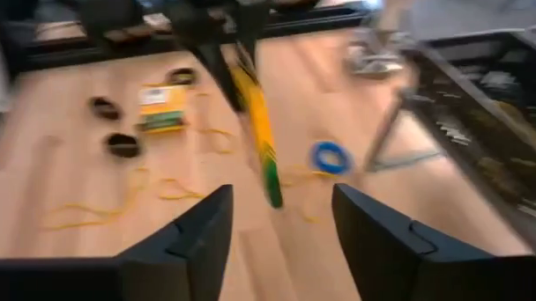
How far is the box at pixel (x=259, y=134) located from the surface at (x=328, y=167) (cm)? No need to be exact. Tell me briefly.
Answer: Somewhere around 21 cm.
how far the surface at (x=399, y=95) from the surface at (x=240, y=167)
Measure in cm. No need to be exact. Tell me briefly.
Answer: About 21 cm.
I want to know how far the box at pixel (x=259, y=134) is from the camera. Measure in cm. No need to be exact. Tell me briefly.
Answer: Maybe 20 cm.
Camera-wise, the surface at (x=399, y=95) or the surface at (x=384, y=31), which is closer? Tell me briefly.
Answer: the surface at (x=399, y=95)
Tell me the depth offset from the surface at (x=328, y=167) to the surface at (x=277, y=55). Measure in cm. No need to be exact. Tell me briefly.
Answer: The surface at (x=277, y=55) is 18 cm farther back.
Estimate how far from the lens the surface at (x=459, y=20) is. Measure in cm. No need to be exact. Tell me briefly.
Answer: About 248 cm.
Roughly how far is the surface at (x=174, y=228) from the surface at (x=384, y=31) in the actual scene (cm)? No need to be exact. Tell me briefly.
Answer: About 53 cm.
Say which is more distant from the camera: the surface at (x=174, y=228) or the surface at (x=240, y=167). Tell me briefly.
Answer: The surface at (x=240, y=167), it's more distant.
